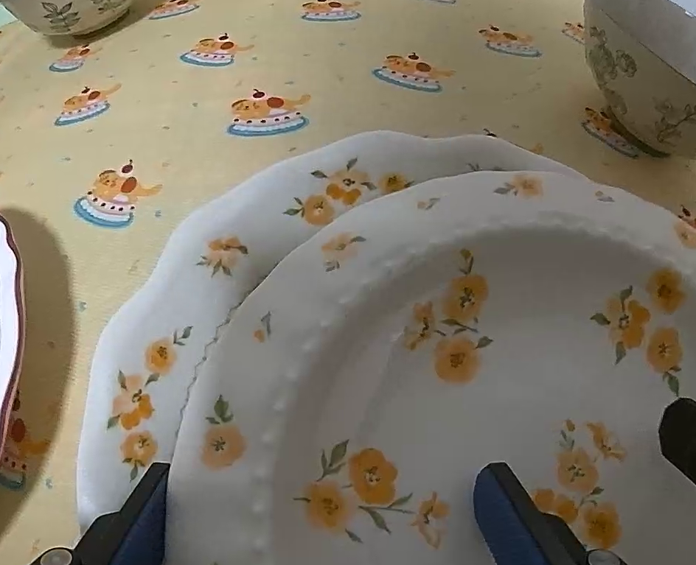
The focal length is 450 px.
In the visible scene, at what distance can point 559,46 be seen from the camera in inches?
10.09

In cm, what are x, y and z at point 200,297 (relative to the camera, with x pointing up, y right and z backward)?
(-0.4, -4.0, -11.9)

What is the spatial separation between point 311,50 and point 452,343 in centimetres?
19.1

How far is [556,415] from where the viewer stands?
0.129 m

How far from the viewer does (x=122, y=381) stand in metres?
0.108

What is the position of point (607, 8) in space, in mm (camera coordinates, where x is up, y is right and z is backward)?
(129, 117, -154)

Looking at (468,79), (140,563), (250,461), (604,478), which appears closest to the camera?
(140,563)

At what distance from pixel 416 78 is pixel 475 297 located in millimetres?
145

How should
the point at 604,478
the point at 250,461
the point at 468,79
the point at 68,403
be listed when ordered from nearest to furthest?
the point at 250,461, the point at 604,478, the point at 68,403, the point at 468,79

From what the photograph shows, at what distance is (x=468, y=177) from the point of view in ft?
0.467

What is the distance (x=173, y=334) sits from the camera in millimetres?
114

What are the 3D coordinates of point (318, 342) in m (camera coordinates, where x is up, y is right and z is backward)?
(-0.015, -0.007, -0.114)

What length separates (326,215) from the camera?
0.446 feet

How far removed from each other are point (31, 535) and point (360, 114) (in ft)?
0.747

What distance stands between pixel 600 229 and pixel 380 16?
0.209 metres

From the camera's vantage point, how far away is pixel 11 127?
8.60 inches

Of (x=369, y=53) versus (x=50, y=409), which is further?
(x=369, y=53)

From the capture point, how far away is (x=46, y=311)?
0.158 m

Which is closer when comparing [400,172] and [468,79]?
[400,172]

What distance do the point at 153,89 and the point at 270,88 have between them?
0.226ft

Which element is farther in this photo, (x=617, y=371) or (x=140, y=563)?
(x=617, y=371)

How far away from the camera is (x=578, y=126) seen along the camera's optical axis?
0.213 meters

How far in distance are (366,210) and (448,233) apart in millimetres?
25
